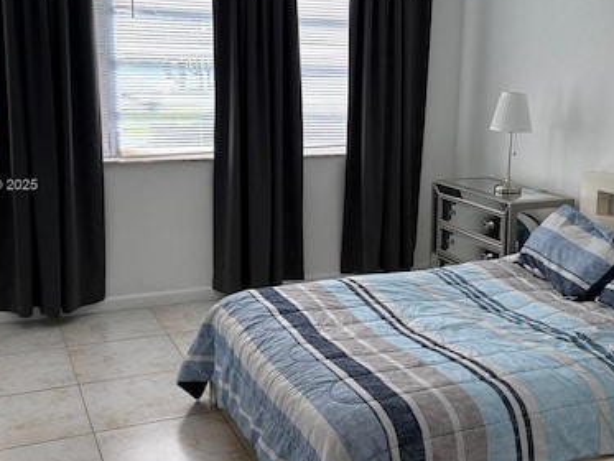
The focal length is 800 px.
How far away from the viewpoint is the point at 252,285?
4.66m

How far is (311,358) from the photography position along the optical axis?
2.62 metres

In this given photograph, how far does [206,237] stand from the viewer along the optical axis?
4.65m

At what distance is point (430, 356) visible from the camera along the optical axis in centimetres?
262

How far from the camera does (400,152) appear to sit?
481 centimetres

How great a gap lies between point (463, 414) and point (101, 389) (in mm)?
1840

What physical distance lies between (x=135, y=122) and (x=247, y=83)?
65 centimetres

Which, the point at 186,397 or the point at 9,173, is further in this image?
the point at 9,173

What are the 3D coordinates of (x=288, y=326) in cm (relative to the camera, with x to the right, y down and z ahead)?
(-6, 34, 289)

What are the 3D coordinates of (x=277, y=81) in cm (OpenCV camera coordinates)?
(-17, -83, 443)

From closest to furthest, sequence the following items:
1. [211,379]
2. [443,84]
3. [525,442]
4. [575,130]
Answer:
[525,442]
[211,379]
[575,130]
[443,84]

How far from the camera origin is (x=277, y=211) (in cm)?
458

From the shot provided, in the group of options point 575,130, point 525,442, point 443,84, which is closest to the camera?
point 525,442

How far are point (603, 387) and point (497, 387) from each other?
1.18 ft

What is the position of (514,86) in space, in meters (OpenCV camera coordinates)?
(1.19, -0.82, 4.47)

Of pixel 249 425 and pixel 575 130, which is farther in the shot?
pixel 575 130

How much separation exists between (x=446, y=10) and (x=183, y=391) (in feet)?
9.28

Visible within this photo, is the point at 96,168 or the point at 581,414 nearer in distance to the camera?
the point at 581,414

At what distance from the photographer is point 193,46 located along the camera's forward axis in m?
4.44

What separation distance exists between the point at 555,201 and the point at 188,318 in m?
2.06

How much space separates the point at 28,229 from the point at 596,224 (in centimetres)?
278

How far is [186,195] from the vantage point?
15.0 ft

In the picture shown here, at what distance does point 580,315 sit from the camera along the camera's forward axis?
306cm
